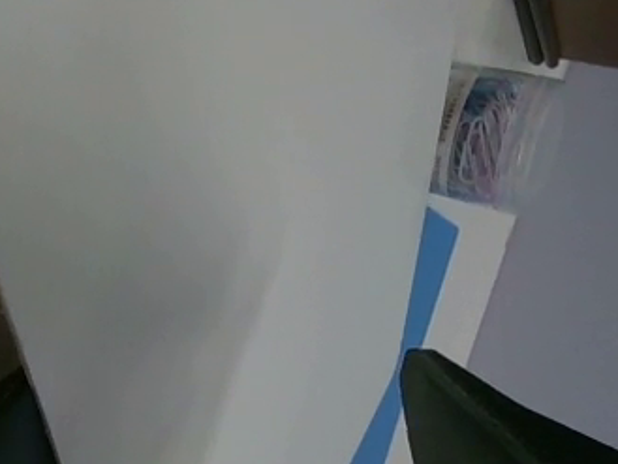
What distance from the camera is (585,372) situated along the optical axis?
622 mm

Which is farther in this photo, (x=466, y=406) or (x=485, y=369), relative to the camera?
(x=485, y=369)

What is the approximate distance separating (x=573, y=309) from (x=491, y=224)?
0.126 m

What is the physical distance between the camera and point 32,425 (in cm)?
12.4

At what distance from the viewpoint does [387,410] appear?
431mm

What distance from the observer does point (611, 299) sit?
62.5 centimetres

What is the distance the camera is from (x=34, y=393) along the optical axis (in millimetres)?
125

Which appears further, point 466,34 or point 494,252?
point 494,252

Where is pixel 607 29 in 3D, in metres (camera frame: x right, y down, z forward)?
(0.164, -0.112, 0.424)

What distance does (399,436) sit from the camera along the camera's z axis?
494 millimetres

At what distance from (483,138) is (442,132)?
1.9 centimetres

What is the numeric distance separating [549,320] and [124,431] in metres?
0.536

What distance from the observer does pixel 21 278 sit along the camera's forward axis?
11.6 centimetres

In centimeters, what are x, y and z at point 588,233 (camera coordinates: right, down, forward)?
(23.3, 0.2, 63.9)

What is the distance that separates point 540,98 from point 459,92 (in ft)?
0.113

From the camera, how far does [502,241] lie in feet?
2.087

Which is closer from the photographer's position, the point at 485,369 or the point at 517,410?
the point at 517,410

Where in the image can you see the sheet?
[179,81]
